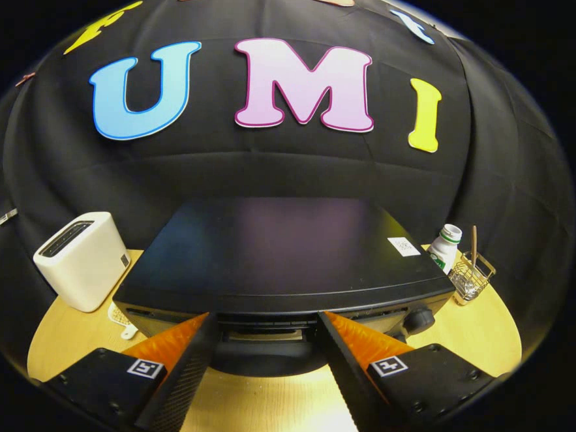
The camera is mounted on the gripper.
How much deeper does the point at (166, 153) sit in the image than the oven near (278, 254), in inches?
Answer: 9.5 inches
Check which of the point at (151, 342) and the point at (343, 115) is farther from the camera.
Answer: the point at (343, 115)
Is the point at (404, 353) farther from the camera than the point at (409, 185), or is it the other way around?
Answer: the point at (409, 185)
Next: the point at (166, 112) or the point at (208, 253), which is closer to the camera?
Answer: the point at (208, 253)
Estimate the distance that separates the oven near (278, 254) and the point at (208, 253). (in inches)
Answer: 2.7 inches
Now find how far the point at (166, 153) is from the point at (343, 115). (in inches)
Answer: 17.9 inches
